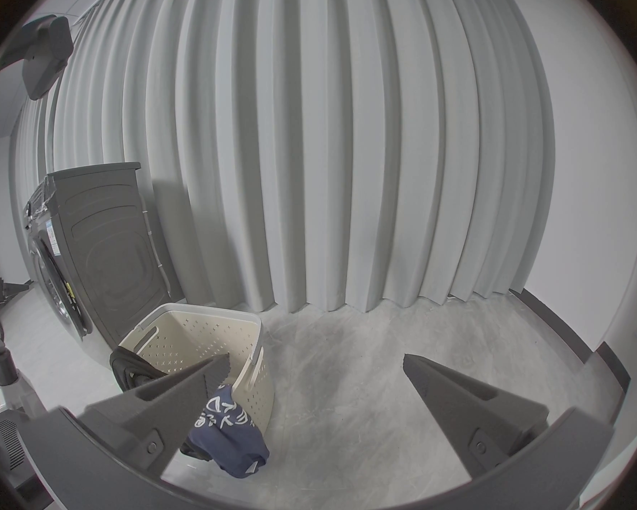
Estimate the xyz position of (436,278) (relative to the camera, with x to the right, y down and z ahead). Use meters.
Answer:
(0.651, 0.125, 0.934)

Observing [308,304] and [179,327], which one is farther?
[308,304]

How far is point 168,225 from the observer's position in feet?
2.515

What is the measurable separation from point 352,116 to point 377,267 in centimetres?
67.2

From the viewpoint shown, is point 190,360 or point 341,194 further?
point 341,194

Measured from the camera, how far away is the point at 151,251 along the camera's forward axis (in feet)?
2.069

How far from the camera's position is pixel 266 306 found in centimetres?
98.1

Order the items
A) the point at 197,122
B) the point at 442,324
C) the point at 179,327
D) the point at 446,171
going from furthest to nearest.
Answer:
the point at 442,324 → the point at 446,171 → the point at 197,122 → the point at 179,327

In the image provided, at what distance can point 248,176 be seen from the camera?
28.27 inches

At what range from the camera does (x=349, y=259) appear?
0.909 m

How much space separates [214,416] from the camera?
0.747 ft

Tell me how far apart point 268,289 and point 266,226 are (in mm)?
339

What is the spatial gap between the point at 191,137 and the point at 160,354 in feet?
2.739

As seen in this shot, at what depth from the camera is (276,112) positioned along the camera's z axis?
0.597 metres

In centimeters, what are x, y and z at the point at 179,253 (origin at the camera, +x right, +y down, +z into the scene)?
(-72.7, -1.4, 83.8)

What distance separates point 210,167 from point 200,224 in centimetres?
26.2

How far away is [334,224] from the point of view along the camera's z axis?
0.795m

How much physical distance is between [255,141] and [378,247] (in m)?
0.697

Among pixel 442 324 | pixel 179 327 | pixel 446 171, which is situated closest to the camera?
pixel 179 327

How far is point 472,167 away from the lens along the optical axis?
26.14 inches

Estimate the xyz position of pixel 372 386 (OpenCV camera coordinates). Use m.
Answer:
(0.200, 0.476, 0.576)

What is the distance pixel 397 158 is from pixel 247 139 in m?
0.627
